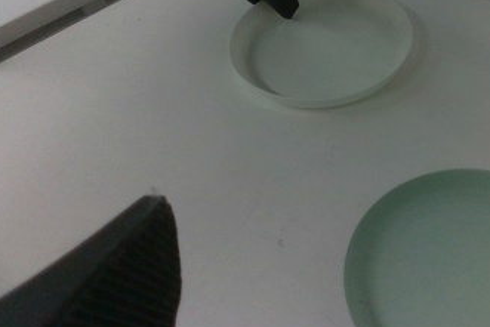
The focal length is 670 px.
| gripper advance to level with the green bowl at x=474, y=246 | 12.9 in. |
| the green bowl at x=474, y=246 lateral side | Right. |
